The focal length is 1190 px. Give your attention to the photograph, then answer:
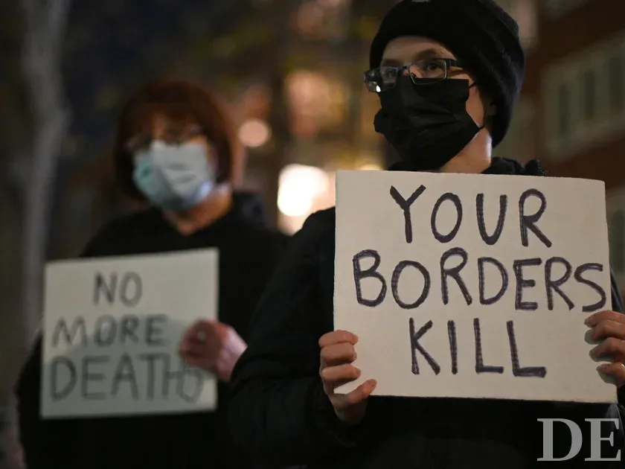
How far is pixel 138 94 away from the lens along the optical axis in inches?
156

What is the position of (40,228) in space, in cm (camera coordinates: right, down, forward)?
(-377, -8, 1632)

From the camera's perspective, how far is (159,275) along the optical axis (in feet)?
12.3

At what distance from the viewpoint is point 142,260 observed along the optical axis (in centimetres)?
378

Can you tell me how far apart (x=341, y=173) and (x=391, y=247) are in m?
0.18

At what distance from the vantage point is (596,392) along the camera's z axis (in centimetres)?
228

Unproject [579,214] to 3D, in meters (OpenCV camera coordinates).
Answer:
(0.53, -0.04, 2.38)

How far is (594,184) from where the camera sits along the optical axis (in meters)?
2.40

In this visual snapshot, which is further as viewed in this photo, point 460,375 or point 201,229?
point 201,229

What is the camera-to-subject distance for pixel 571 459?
7.73 feet

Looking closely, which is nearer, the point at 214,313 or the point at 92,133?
the point at 214,313

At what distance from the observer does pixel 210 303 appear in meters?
3.70

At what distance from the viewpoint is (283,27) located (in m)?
21.9

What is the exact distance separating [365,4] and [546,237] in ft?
66.0

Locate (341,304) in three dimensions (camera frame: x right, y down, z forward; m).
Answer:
(0.05, 0.13, 2.29)

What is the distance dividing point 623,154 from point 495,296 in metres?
20.3

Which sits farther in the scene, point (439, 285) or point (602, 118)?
point (602, 118)

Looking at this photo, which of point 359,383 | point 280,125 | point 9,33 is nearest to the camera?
point 359,383

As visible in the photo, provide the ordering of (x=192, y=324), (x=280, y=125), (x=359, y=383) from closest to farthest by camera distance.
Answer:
(x=359, y=383)
(x=192, y=324)
(x=280, y=125)

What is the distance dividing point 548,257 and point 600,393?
11.0 inches

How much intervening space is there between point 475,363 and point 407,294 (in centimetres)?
19

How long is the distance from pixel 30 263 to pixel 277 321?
1396cm

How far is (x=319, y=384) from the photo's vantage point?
234 cm
